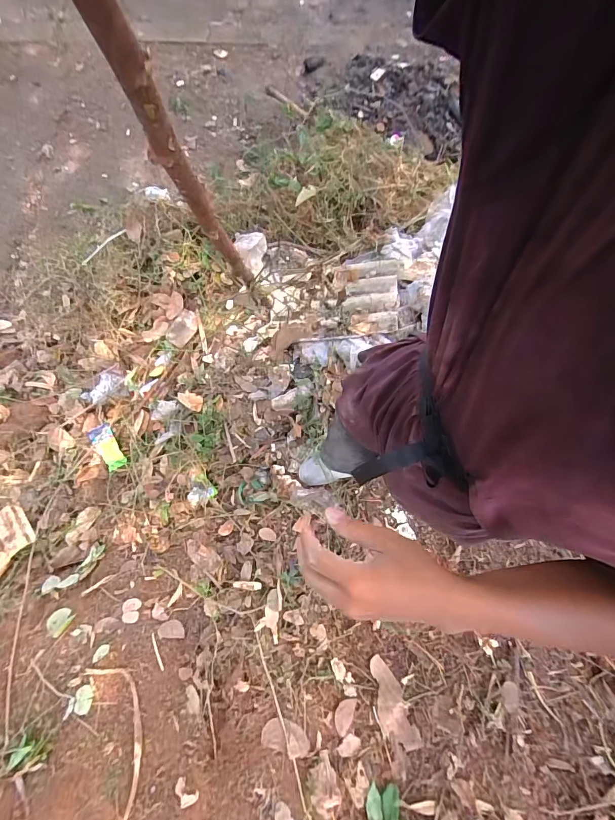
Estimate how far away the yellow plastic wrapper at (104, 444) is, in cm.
130.8
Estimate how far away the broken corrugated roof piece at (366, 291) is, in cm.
128.6
